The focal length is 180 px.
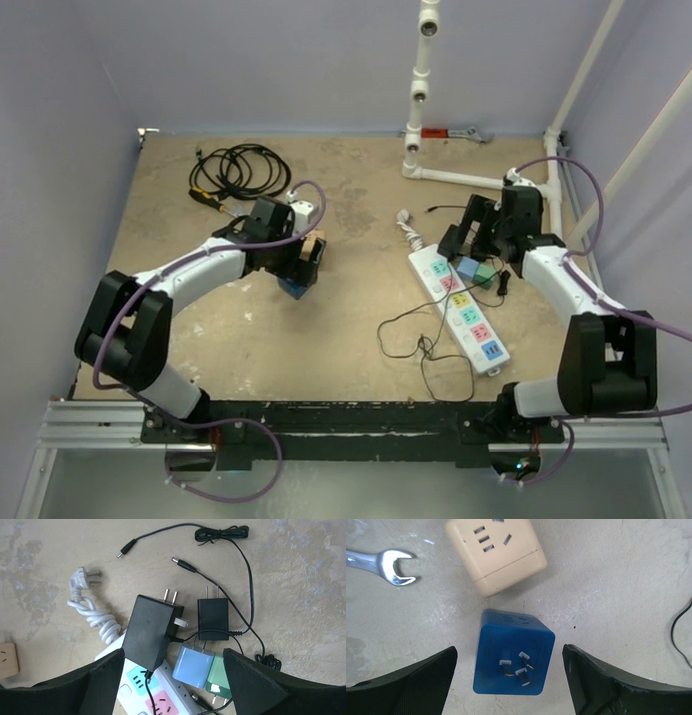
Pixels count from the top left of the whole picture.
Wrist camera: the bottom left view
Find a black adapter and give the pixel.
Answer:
(151, 633)

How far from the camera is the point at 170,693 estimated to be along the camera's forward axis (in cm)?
21.3

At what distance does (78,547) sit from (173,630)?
207 mm

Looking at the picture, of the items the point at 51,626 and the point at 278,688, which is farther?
the point at 51,626

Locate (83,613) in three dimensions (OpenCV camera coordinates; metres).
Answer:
(-0.124, -0.007, 0.235)

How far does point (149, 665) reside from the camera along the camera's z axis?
18.4 cm

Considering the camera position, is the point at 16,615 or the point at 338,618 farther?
the point at 16,615

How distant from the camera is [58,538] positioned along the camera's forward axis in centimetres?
28.4

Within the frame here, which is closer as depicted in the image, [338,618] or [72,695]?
[72,695]

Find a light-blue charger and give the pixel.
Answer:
(193,664)

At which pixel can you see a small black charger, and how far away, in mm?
[213,619], 203 mm

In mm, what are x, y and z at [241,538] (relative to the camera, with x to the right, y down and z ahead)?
(77, -96, 209)

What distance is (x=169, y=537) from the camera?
0.24 metres

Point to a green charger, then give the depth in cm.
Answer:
[216,680], 20.3 cm

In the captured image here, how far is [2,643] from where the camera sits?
0.33 meters

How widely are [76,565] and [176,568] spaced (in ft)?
0.54

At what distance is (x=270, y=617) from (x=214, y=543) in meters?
0.11

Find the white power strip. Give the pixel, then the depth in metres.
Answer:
[138,686], 0.224 metres

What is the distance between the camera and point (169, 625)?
0.609 ft

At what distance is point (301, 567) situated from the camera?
199 mm

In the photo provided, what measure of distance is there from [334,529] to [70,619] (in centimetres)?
36.9

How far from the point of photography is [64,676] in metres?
0.09
